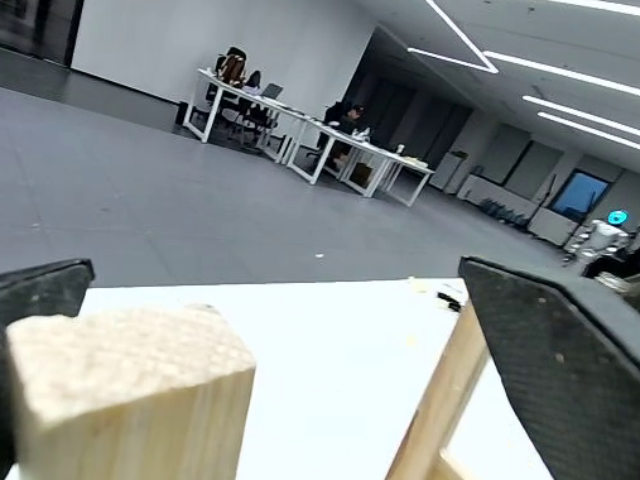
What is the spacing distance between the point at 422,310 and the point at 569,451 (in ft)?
2.43

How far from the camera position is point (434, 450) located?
199mm

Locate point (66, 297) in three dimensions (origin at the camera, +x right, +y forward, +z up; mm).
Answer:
(-57, 83, -13)

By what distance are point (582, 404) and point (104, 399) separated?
2.73 inches

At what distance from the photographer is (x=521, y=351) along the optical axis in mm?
73

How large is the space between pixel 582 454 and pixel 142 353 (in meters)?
0.07

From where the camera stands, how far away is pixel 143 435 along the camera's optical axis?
0.180ft

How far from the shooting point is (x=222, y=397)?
2.50 inches

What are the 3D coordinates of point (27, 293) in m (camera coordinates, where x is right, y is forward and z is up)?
(-0.055, 0.069, -0.010)

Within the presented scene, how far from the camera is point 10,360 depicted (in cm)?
5.7

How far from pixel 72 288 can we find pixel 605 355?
0.10 m

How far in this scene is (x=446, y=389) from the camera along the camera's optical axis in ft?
0.63

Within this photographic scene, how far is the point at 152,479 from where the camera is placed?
5.8cm

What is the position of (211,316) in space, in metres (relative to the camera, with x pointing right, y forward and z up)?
(-0.022, 0.075, -0.015)

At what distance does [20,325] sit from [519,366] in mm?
89

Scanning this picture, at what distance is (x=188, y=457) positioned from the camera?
0.203ft

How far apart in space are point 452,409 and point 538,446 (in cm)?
13.7

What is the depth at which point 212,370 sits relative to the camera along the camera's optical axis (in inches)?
2.39
